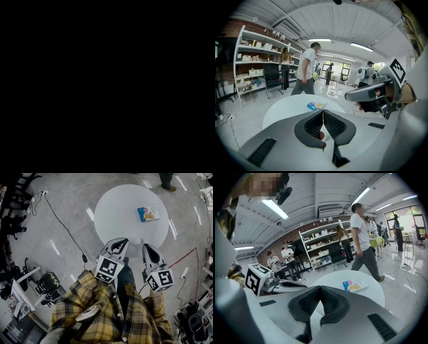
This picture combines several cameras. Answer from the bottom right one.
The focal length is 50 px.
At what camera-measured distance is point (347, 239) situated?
5.636 feet

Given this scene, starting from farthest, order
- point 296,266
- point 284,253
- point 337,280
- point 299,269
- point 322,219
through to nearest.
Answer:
point 299,269 → point 322,219 → point 296,266 → point 284,253 → point 337,280

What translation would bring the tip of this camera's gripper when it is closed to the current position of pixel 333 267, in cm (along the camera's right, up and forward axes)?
(54.2, -25.5, 200.0)

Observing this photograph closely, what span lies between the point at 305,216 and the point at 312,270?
9.825 ft

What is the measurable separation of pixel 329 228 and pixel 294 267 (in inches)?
107.64

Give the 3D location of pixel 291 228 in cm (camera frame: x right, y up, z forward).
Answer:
(-171.3, 185.4, 240.4)

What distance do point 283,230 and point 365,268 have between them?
4.241 metres

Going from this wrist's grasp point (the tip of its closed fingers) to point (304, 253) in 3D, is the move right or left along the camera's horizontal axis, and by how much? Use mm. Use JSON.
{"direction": "left", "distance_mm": 806}

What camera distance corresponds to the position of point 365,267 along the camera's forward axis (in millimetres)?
1319

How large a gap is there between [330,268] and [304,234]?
1.996 meters

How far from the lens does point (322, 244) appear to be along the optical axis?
2.312m

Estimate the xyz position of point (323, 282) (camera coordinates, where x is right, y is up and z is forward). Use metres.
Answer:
(0.019, -0.187, 0.411)

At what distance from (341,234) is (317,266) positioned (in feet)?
5.769

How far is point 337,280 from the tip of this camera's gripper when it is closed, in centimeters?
31.9

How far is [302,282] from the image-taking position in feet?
5.842

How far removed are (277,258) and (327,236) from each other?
8.333 feet

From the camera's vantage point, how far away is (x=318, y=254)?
261.7 centimetres

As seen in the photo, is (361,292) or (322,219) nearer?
(361,292)

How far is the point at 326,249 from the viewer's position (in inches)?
109.14

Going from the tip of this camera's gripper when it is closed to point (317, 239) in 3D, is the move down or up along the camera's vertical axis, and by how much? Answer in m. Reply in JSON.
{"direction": "up", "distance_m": 1.122}

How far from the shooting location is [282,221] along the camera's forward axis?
5.663 feet

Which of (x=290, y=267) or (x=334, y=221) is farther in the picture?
(x=334, y=221)

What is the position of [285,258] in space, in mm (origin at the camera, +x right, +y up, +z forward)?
(-1384, 98, 1733)

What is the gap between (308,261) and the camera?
9.888ft

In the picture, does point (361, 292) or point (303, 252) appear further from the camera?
point (303, 252)

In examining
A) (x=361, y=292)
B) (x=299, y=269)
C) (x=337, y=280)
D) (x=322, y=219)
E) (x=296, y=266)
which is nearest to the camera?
(x=361, y=292)

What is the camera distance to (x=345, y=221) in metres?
2.062
